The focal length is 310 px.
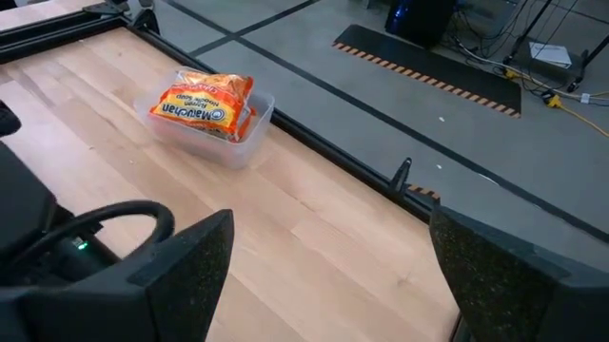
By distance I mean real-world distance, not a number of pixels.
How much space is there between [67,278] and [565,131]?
111.44 inches

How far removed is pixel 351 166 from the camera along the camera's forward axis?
50.4 centimetres

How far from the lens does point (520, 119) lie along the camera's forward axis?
2185 mm

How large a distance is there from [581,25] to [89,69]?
426.0 cm

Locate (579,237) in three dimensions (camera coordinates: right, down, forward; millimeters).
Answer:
(1429, 348, 1578)

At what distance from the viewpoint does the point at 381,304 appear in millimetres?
381

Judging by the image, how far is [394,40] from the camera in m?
2.72

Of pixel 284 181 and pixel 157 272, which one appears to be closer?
pixel 157 272

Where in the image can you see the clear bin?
(213, 142)

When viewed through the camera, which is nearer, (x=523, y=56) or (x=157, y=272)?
(x=157, y=272)

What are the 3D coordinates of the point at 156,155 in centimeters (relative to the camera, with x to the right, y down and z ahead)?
(-22.9, -2.3, 48.3)

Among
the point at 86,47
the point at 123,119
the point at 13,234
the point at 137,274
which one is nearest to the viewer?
the point at 137,274

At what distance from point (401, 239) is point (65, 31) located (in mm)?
766

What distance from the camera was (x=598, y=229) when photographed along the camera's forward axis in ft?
5.34

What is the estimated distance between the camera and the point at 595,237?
1.59 m

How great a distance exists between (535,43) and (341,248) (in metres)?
3.18

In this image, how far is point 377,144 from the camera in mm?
1828

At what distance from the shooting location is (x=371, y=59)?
2.47 meters
